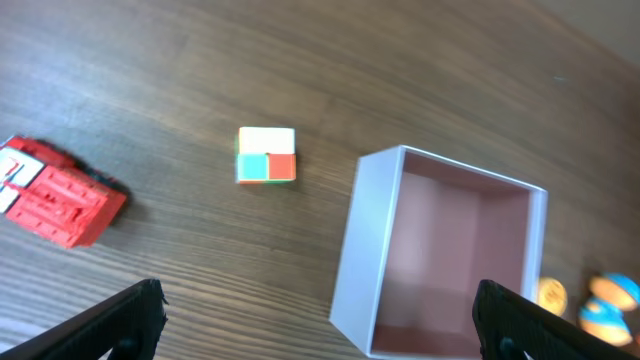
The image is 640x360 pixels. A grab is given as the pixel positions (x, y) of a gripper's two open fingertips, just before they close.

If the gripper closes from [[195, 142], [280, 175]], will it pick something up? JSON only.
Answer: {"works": false, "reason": "finger_hits_object"}

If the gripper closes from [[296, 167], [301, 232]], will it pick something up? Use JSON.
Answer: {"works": false, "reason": "finger_hits_object"}

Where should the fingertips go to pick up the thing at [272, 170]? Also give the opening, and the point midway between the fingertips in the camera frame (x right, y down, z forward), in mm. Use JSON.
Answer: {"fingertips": [[225, 157], [296, 159]], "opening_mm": 71, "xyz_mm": [-59, -23, 328]}

